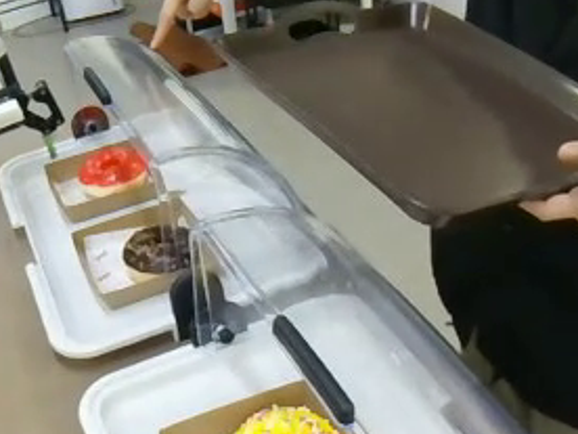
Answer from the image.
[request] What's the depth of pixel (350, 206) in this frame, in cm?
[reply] 248.1 centimeters or so.
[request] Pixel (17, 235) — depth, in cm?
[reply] Looks like 93.2 centimeters.
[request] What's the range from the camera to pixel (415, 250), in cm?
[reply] It's about 227.3 centimeters away.
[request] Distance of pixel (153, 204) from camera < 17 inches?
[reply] no
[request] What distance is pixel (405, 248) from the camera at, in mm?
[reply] 2285 millimeters from the camera.
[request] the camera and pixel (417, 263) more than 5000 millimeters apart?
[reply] no
